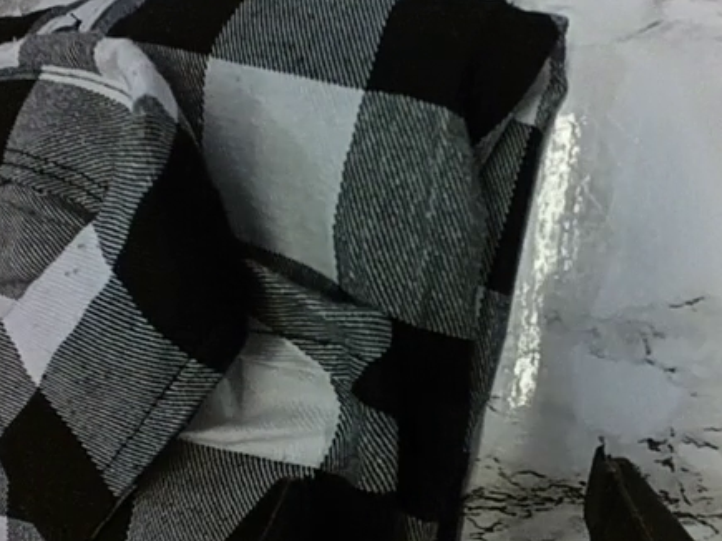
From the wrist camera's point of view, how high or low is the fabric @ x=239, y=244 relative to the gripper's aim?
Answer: up: 1.3 in
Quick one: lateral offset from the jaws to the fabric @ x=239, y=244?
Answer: left: 1.6 in
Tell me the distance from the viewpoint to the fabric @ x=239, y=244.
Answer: 4.4 in
